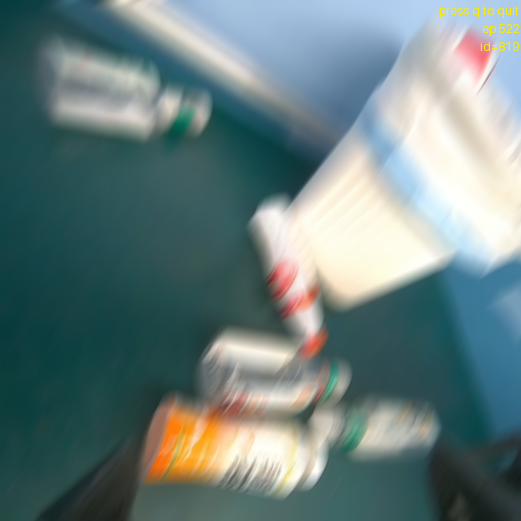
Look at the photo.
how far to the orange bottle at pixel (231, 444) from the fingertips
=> The gap is 19.2 centimeters.
